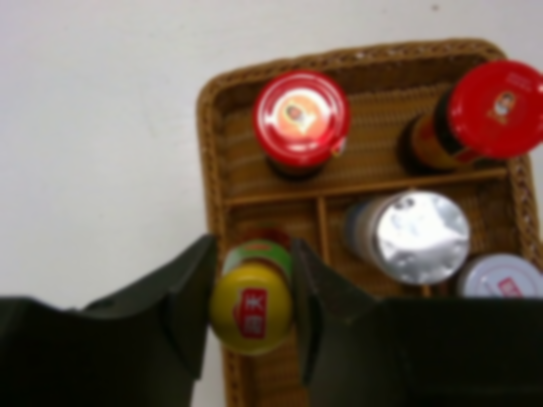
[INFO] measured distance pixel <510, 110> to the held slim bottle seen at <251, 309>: 0.219 m
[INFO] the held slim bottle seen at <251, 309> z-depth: 0.118 m
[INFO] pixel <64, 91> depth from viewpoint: 0.383 m
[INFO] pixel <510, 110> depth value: 0.218 m
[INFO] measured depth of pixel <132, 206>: 0.373 m
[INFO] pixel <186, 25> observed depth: 0.380 m
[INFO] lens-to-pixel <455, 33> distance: 0.365 m
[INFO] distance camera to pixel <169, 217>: 0.370 m
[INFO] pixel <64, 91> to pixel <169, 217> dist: 0.194 m
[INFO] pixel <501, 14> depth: 0.363 m
